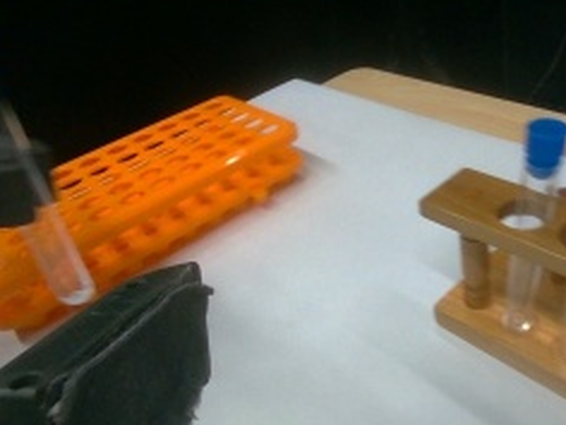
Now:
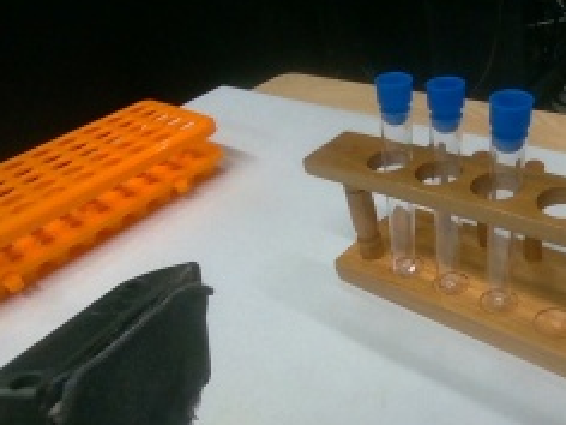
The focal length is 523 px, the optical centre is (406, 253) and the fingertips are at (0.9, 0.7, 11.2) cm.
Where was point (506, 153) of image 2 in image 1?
out of view
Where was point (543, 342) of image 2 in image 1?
out of view
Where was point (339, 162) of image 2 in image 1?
[461, 208]
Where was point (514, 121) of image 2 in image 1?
out of view
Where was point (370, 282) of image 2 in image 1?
[475, 334]
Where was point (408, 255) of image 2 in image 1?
[522, 310]
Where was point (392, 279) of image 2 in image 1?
[502, 336]
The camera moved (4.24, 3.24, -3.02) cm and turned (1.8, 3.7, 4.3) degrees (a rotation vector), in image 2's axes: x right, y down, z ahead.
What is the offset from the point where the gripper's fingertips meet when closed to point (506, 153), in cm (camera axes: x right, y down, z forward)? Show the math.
Same point in image 1: out of view, so can't triangulate
Depth ≈ 20.4 cm
Right of the camera = (x - centre x) * depth / focal length = (506 - 406) * 20.4 / 523 = 3.9 cm
Down from the camera = (y - centre y) * depth / focal length = (153 - 253) * 20.4 / 523 = -3.9 cm
From the fingertips = (right, down, depth) - fingertips = (3.9, -3.9, 20.4) - (0.9, 0.7, 11.2) = (3.0, -4.6, 9.2) cm
Between the fingers? no
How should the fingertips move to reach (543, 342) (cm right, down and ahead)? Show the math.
Same point in image 1: out of view, so can't triangulate
Depth ≈ 24.3 cm
Right of the camera = (x - centre x) * depth / focal length = (543 - 406) * 24.3 / 523 = 6.4 cm
Down from the camera = (y - centre y) * depth / focal length = (342 - 253) * 24.3 / 523 = 4.1 cm
From the fingertips = (right, down, depth) - fingertips = (6.4, 4.1, 24.3) - (0.9, 0.7, 11.2) = (5.5, 3.4, 13.1) cm
Between the fingers? no
